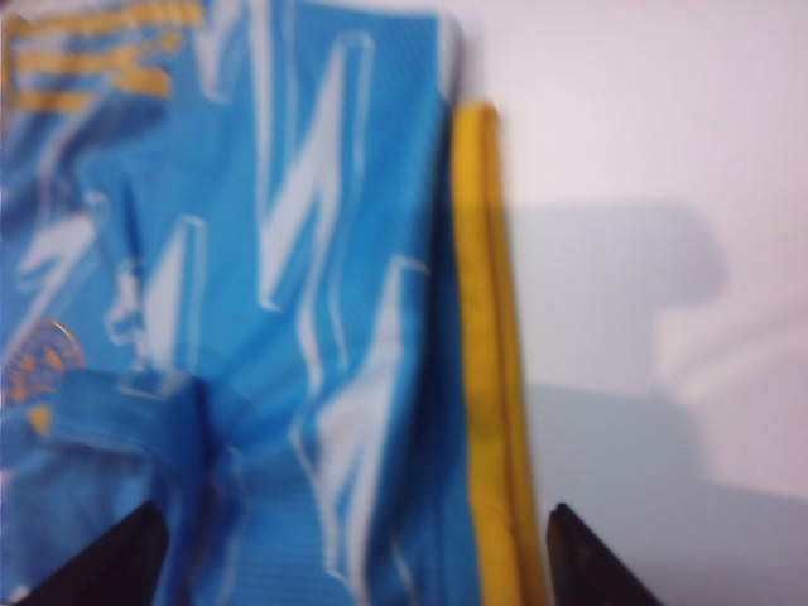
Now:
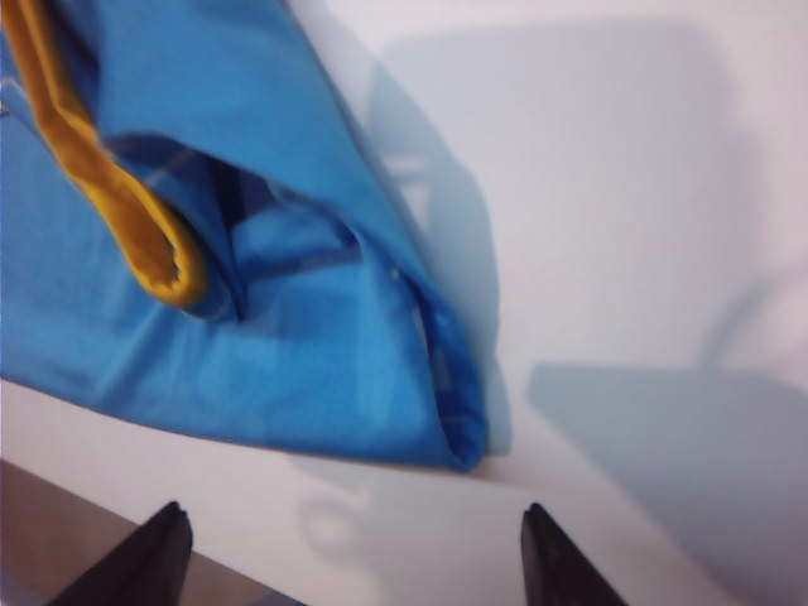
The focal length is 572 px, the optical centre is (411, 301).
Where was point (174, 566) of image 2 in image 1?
on the gripper
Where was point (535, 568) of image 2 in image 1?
on the gripper
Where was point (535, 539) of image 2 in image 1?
on the gripper
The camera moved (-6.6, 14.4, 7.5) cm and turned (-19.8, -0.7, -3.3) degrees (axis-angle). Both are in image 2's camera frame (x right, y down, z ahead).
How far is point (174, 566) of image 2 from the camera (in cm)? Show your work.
In image 1: it moves with the camera, so can't triangulate
Estimated depth: about 9.1 cm
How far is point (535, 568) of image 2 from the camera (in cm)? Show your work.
In image 1: it moves with the camera, so can't triangulate
Estimated depth: about 9.0 cm
